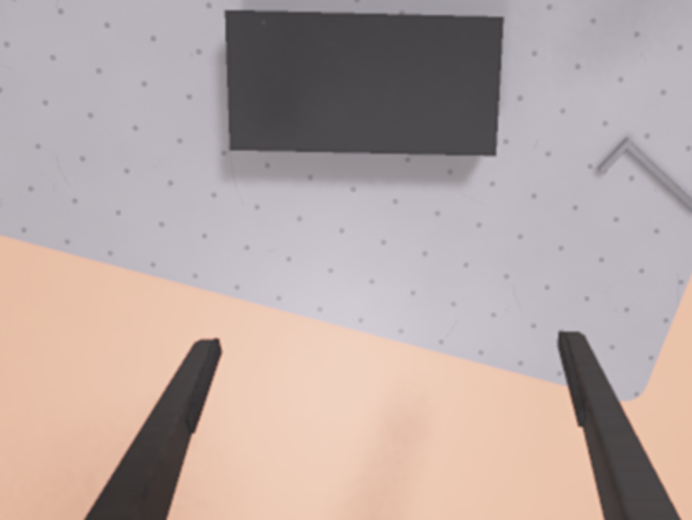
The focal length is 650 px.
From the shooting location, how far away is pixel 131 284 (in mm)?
277

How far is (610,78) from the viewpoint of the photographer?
0.237 meters

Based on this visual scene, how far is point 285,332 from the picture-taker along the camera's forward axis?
27.8 centimetres

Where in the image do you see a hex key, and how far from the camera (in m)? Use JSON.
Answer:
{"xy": [651, 169], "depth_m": 0.242}

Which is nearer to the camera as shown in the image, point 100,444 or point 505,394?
point 505,394

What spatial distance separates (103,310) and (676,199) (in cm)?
23.6

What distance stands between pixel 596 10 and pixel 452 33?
0.062 meters

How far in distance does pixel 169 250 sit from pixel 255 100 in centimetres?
7.9

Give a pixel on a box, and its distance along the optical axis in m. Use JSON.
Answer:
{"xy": [363, 81], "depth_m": 0.221}

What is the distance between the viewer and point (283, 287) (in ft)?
0.891

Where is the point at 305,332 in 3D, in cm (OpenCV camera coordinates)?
(-1.6, 3.0, 27.7)

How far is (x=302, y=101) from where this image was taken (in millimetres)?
225

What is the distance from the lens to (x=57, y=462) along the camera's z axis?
304mm

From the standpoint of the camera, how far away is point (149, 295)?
278mm

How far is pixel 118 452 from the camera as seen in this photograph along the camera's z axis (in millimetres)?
300

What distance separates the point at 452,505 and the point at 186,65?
0.712ft

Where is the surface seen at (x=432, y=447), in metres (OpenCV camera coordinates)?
(0.038, 0.081, 0.288)
